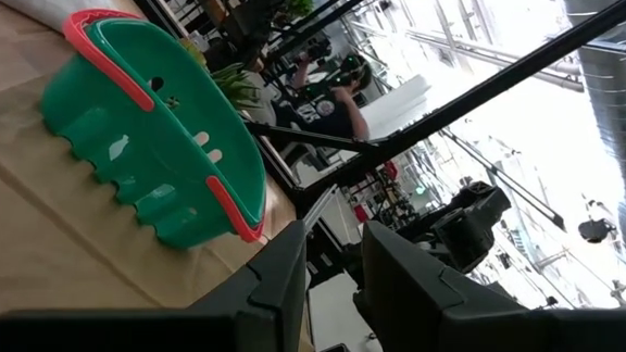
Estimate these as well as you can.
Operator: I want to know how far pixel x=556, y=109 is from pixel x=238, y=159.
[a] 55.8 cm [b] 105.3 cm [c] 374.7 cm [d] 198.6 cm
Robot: [c]
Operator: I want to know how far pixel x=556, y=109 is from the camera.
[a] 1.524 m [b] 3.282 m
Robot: [b]
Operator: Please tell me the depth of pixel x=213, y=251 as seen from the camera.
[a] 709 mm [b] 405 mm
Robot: [b]
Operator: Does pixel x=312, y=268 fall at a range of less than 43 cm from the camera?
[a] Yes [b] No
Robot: [b]
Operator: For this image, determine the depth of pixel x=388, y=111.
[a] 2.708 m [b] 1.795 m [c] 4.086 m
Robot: [c]
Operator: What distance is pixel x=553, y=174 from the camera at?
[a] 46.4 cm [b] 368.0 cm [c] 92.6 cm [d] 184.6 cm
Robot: [b]
